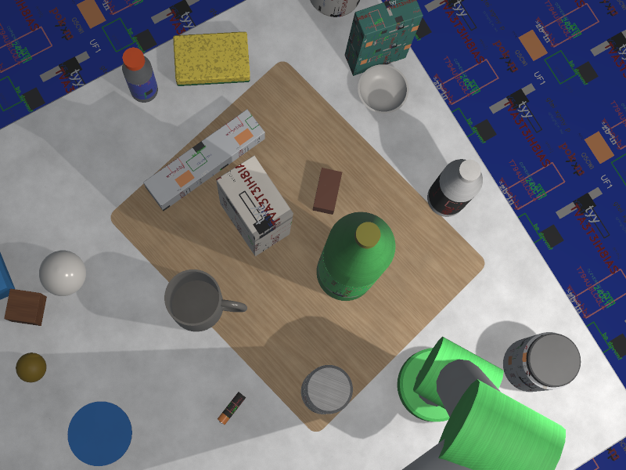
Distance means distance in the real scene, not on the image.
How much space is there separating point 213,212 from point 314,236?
15.8cm

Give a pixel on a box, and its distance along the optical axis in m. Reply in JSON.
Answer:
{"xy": [382, 34], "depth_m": 1.405}

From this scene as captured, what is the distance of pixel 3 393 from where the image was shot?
1428mm

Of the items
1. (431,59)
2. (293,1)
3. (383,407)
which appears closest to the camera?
(383,407)

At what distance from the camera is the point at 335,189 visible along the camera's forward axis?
148.4 centimetres

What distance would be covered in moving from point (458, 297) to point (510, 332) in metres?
0.094

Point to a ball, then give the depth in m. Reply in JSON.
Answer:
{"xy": [30, 367], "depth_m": 1.395}

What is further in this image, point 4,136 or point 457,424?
point 4,136

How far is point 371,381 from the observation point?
4.793 ft

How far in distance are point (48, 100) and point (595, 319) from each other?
1.453 m

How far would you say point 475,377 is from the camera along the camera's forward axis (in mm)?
1089

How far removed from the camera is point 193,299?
146.4 cm

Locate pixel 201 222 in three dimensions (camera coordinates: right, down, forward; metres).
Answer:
(-0.169, -0.018, 1.490)

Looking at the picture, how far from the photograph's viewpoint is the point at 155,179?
1.460 metres

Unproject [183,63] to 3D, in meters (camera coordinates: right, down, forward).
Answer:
(-0.199, -0.262, 1.508)

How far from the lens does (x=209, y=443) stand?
143.1cm

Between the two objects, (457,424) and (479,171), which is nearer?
(457,424)

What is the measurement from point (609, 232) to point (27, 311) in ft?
5.106

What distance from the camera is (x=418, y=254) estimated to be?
1500 mm
